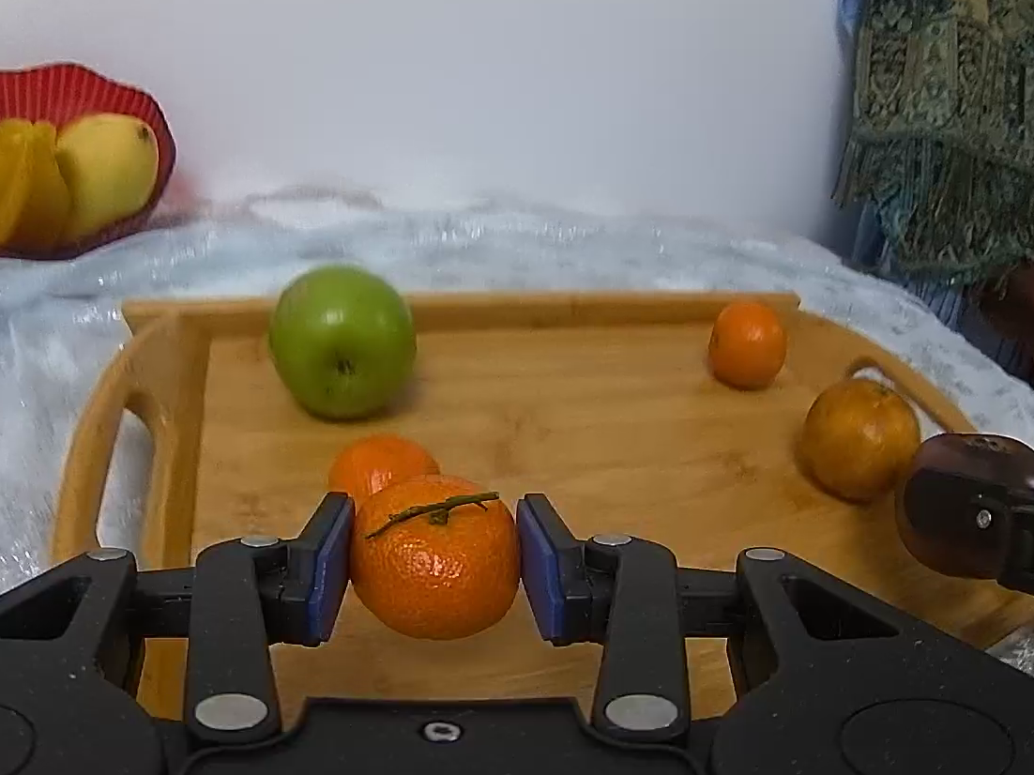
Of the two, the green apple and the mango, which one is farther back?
The more distant is the mango.

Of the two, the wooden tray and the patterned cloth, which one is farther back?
The more distant is the patterned cloth.

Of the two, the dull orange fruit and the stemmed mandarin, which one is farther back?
The more distant is the dull orange fruit.

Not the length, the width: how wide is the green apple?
Close to 5.7cm.

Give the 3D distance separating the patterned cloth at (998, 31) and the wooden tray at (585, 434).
I get 74.3cm.

